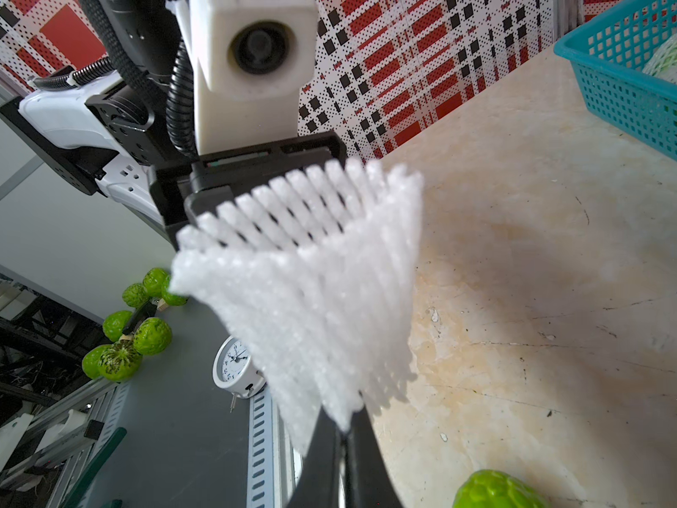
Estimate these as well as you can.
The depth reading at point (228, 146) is 13.8 cm.
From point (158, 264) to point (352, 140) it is 63.4 cm.
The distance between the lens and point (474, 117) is 58.8 cm.
